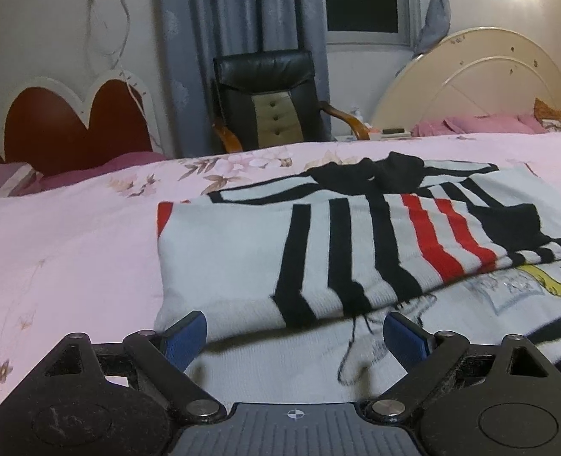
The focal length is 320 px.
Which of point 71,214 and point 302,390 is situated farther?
point 71,214

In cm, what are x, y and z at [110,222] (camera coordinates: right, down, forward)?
(-20.5, -0.8, 34.5)

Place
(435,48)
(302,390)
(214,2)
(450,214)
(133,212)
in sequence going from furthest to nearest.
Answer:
(435,48)
(214,2)
(133,212)
(450,214)
(302,390)

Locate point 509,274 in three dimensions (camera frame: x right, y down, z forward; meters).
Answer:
(0.187, 0.036, 0.209)

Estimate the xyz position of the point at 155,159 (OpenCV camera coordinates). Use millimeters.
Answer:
(-634, -348, 1501)

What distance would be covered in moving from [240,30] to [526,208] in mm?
1480

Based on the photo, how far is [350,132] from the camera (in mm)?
1729

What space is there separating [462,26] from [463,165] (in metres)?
1.725

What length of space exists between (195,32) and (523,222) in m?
1.517

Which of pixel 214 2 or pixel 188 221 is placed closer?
pixel 188 221

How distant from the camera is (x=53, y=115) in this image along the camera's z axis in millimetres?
1354

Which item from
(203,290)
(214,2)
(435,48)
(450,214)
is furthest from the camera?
(435,48)

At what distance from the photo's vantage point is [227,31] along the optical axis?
1275mm

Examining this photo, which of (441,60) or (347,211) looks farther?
(441,60)

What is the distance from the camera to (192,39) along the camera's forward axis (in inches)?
50.69

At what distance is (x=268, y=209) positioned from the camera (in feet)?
1.048

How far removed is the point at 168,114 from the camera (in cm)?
153.1

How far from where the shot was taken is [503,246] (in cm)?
23.3

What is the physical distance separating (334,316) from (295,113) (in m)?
1.312

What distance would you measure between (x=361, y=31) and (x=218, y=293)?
1.807 metres

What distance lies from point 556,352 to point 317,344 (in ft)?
0.560

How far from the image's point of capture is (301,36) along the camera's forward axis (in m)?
1.351

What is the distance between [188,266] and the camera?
250 millimetres
